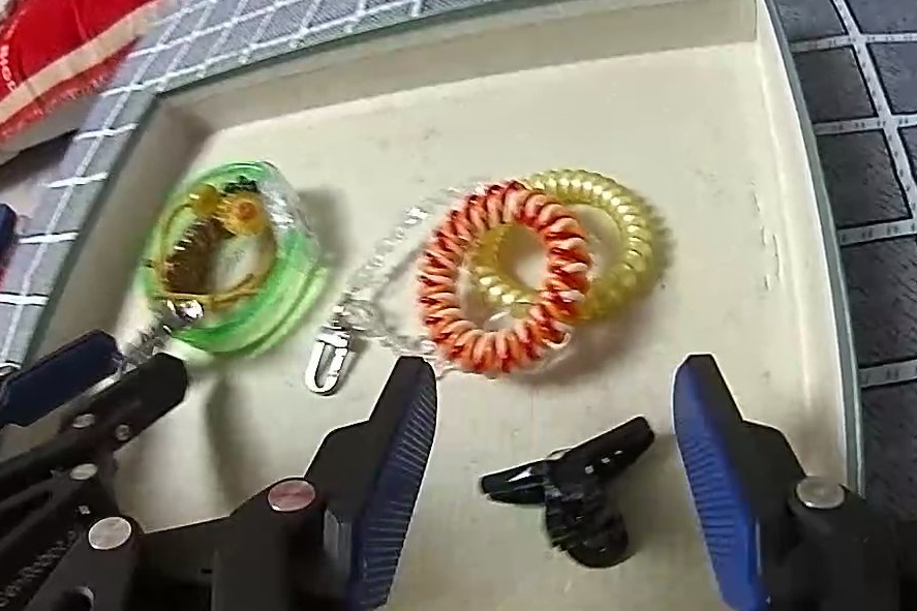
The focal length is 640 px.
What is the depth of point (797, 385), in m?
0.15
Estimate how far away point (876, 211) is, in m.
0.17
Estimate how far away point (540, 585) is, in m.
0.14
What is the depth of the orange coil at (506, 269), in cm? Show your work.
Physical size ≈ 5.2 cm
Edges: (460, 367), (543, 193)
Apparent size = sqrt((543 - 460)^2 + (367 - 193)^2) = 193 px
Depth = focal length * physical size / apparent size = 640 * 5.2 / 193 = 17.2 cm
